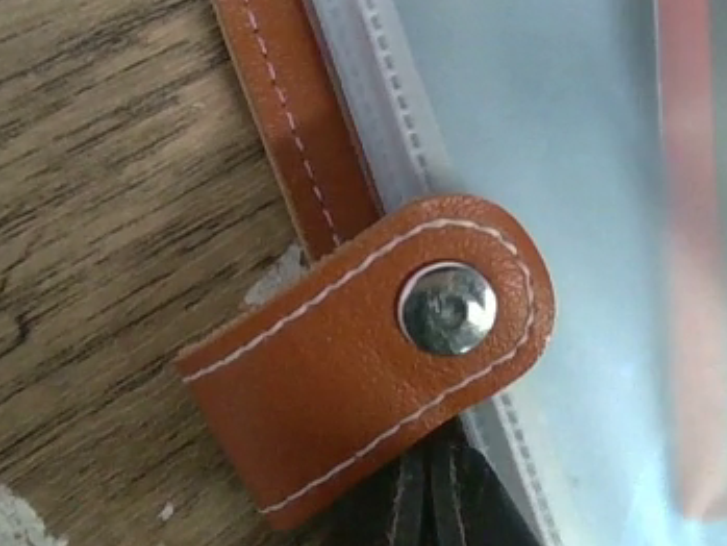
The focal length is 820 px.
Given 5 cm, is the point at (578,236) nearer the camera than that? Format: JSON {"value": false}
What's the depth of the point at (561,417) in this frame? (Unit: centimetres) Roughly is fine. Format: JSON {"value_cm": 9}
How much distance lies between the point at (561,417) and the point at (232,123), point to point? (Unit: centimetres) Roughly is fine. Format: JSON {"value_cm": 5}
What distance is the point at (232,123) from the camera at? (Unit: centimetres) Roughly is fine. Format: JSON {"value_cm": 9}
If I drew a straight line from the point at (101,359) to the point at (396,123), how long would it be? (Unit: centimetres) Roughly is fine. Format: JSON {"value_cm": 4}
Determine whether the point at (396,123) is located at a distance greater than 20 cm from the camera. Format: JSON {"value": false}
